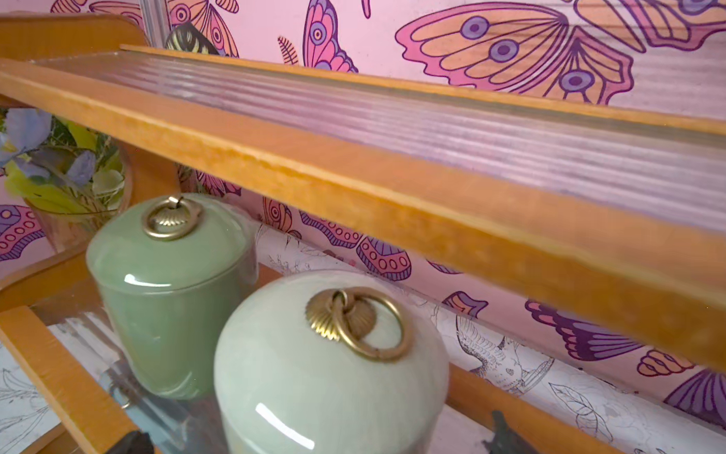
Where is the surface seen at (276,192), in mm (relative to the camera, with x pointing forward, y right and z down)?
(72, -19, -7)

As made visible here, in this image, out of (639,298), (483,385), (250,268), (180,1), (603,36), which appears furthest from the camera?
(180,1)

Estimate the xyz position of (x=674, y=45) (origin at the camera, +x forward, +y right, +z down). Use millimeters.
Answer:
(328, 247, -133)

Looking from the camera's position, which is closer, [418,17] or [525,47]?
[525,47]

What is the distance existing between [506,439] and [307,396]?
0.052 m

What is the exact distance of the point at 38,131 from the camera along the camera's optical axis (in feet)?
0.772

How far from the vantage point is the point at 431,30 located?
410mm

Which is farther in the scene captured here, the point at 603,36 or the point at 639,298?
the point at 603,36

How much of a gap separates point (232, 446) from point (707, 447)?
1.496 feet

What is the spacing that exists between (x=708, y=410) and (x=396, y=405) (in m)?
0.473

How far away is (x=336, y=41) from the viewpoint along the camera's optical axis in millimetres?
464

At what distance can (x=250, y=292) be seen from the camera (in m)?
0.164

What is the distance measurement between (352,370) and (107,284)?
0.368 feet

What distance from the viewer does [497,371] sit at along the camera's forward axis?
0.401 metres

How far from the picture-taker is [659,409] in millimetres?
387

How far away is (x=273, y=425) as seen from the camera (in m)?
0.090

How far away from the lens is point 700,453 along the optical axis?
350 mm

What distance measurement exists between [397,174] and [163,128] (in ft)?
0.200

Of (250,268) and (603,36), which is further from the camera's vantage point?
(603,36)

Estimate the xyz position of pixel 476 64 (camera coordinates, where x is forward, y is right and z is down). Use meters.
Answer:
(0.402, 0.116, -0.158)

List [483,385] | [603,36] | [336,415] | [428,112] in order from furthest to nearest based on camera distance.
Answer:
[603,36] > [483,385] > [428,112] > [336,415]

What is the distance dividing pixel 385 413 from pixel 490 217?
61mm

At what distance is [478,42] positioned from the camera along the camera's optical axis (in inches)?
15.49
